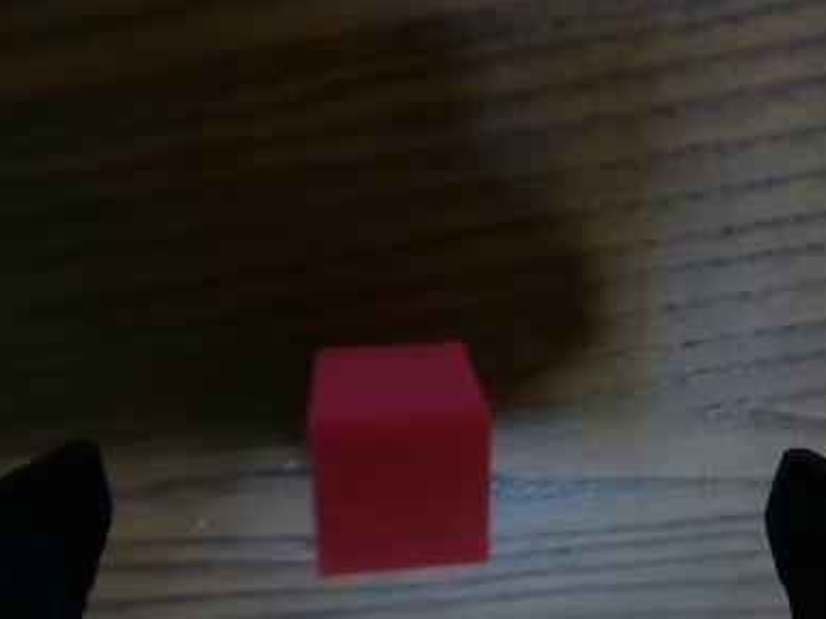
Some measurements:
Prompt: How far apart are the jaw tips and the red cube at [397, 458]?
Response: About 7 millimetres.

